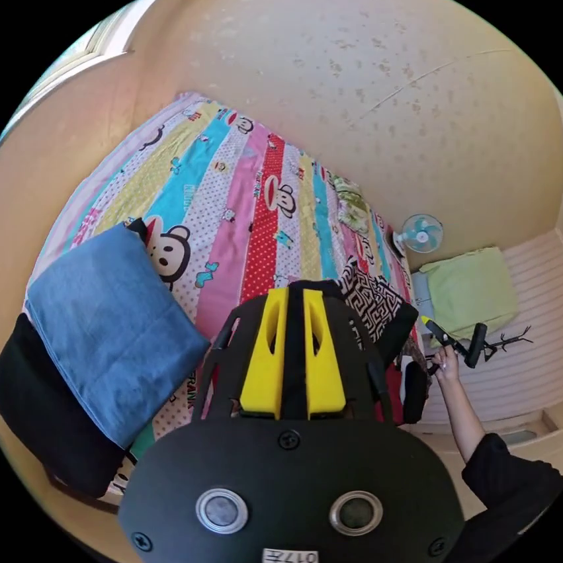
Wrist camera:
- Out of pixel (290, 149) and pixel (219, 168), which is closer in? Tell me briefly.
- It looks like pixel (219, 168) is nearer.
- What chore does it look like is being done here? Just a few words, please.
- Folding or sorting clothes
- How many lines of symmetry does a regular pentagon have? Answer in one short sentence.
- A regular pentagon has five lines of symmetry.
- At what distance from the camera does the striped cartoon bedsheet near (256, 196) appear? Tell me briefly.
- 25.7 inches or so.
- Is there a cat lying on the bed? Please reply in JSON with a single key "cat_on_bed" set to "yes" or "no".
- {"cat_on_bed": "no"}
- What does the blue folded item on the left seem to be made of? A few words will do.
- Denim-like fabric
